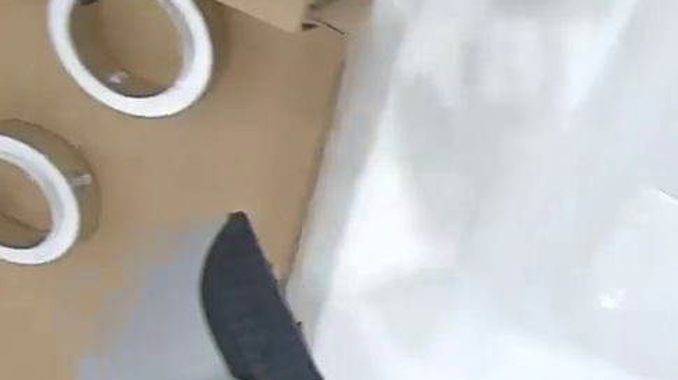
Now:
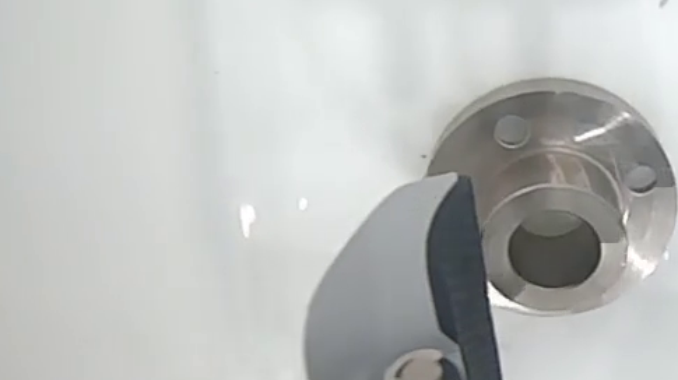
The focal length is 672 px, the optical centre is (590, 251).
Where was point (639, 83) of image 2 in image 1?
out of view
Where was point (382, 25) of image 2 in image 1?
out of view
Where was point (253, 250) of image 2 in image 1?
[654, 50]
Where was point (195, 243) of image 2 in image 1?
[620, 31]
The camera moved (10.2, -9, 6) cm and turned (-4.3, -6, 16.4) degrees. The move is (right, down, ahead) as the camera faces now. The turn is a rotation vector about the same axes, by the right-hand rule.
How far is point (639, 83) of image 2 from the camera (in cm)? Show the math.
Match in image 1: out of view, so can't triangulate
Estimated depth ≈ 14.4 cm
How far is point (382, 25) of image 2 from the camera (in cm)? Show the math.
Match in image 1: out of view, so can't triangulate
Estimated depth ≈ 13.3 cm
